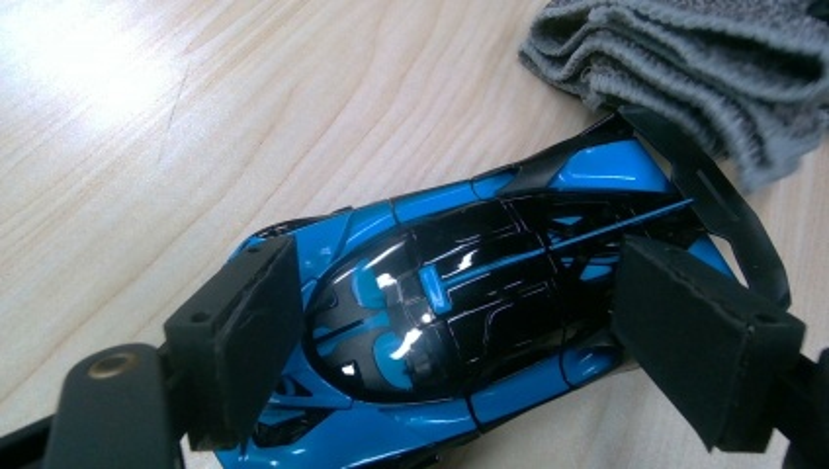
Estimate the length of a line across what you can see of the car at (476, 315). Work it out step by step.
True span ≈ 6.2 cm
Endpoints: (435, 189), (510, 417)
Span in the image = sqrt((510 - 435)^2 + (417 - 189)^2) = 240 px
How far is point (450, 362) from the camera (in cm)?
9.6
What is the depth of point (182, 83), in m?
0.160
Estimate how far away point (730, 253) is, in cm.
11.5
